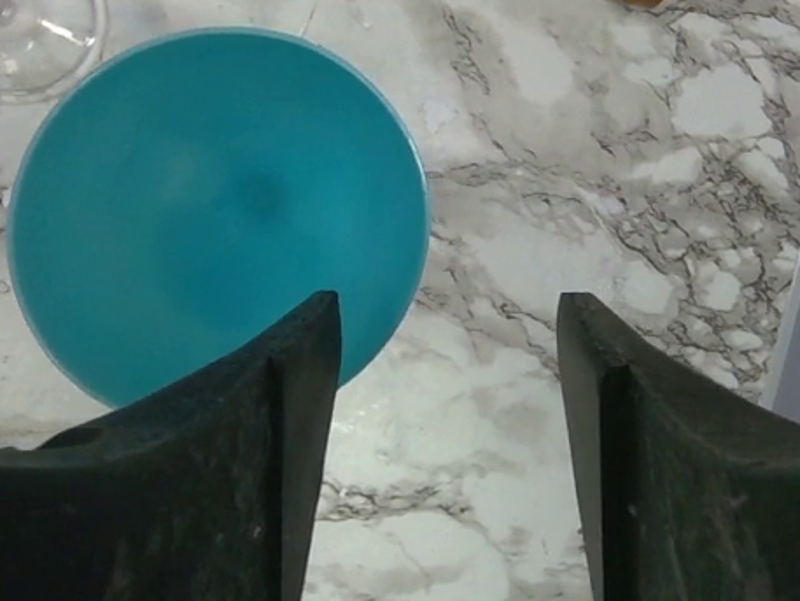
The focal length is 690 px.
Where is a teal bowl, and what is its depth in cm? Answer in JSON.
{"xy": [226, 176], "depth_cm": 22.4}
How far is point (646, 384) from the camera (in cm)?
9.2
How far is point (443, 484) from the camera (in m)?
0.33
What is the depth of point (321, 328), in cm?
13.0
